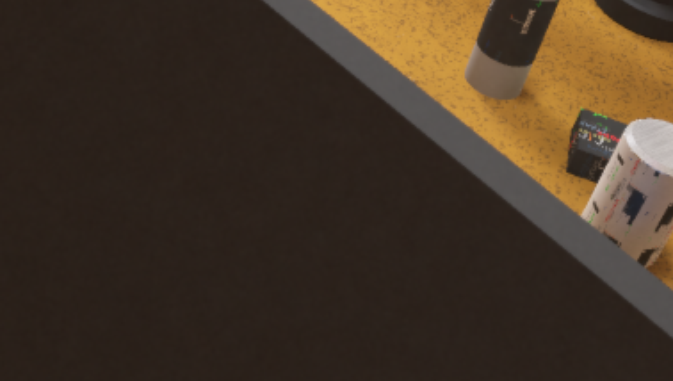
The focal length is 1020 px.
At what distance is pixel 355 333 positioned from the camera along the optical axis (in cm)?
44.2

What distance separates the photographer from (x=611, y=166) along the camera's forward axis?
0.80 meters

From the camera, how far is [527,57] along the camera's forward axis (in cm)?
95.3

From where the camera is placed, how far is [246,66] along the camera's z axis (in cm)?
43.7

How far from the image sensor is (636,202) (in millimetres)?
783

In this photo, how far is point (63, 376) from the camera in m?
0.68

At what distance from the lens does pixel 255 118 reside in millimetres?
444

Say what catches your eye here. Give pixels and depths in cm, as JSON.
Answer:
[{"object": "can", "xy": [647, 187], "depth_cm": 77.2}]
